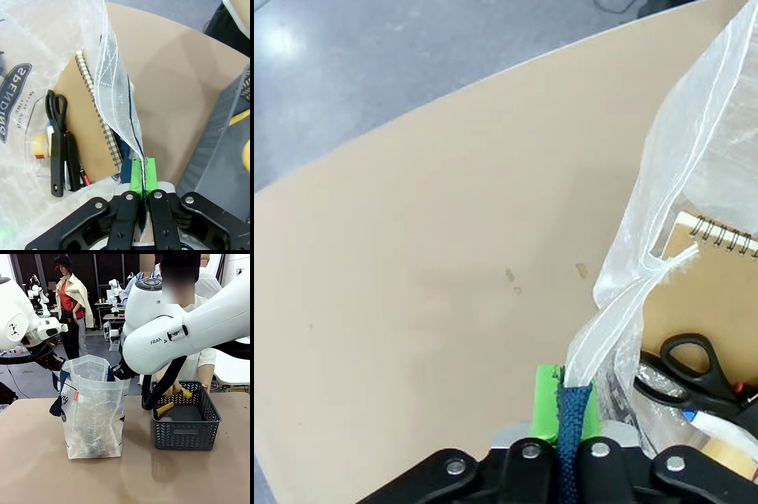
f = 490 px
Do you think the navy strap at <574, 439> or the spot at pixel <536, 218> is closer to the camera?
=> The navy strap at <574, 439>.
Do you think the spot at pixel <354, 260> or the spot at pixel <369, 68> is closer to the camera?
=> The spot at pixel <354, 260>.
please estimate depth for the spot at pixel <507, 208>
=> Approximately 40.2 centimetres.
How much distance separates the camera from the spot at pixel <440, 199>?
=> Approximately 41.1 centimetres.
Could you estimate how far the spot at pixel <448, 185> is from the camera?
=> Approximately 41.2 centimetres.
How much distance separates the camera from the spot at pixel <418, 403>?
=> Approximately 39.8 centimetres.
